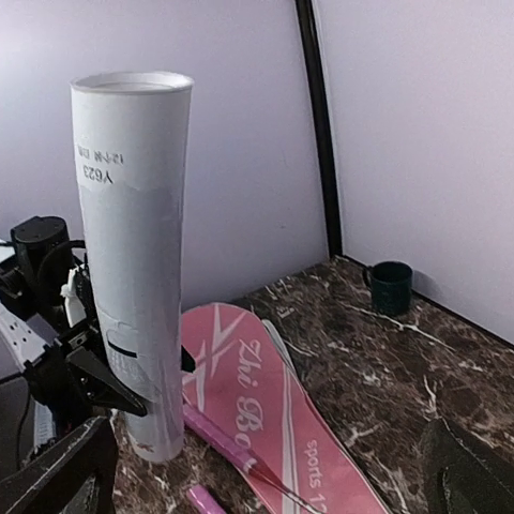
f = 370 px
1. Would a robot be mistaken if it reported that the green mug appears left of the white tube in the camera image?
yes
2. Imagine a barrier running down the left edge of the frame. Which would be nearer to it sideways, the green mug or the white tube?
the white tube
